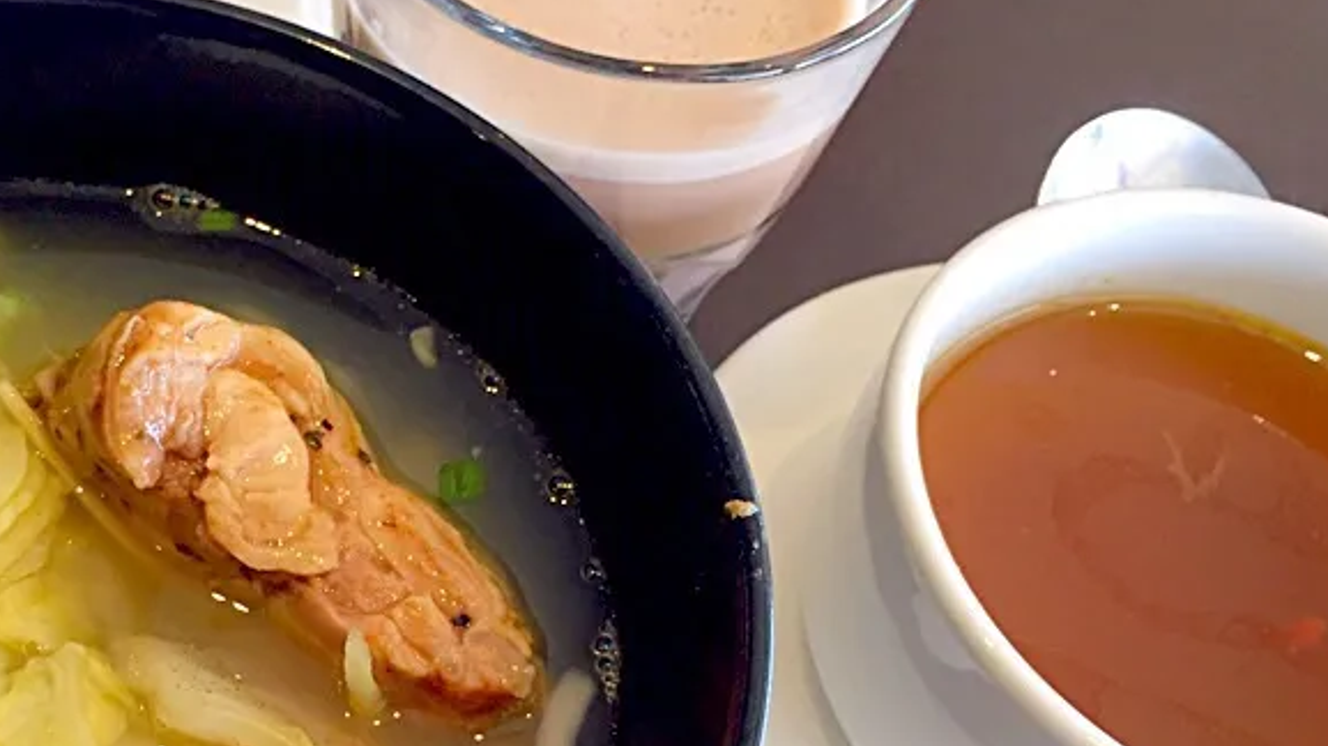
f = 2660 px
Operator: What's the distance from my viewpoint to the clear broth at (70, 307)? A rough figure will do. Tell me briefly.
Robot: Depth: 36 cm.
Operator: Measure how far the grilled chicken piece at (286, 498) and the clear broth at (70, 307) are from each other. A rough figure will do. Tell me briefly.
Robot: 5 cm
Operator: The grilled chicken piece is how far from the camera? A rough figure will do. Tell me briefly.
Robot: Roughly 33 cm from the viewpoint.
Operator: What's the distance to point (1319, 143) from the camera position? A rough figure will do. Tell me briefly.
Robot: 43 cm.
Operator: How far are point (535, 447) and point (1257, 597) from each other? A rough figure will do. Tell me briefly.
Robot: 9 cm
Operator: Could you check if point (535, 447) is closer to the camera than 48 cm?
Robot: Yes.
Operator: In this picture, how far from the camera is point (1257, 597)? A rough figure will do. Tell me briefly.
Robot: 31 cm or so.
